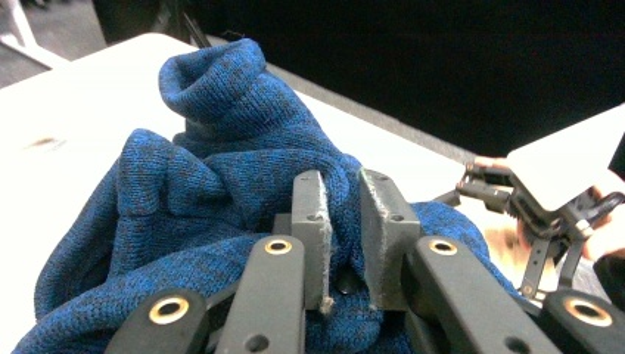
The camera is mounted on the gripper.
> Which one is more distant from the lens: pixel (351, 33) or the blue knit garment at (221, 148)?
pixel (351, 33)
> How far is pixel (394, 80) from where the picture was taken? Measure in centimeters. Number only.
109.0
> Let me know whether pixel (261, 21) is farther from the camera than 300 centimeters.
No.
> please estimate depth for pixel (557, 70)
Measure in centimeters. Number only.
86.9
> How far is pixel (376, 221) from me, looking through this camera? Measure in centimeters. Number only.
8.8
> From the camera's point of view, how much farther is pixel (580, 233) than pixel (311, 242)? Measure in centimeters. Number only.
17.2
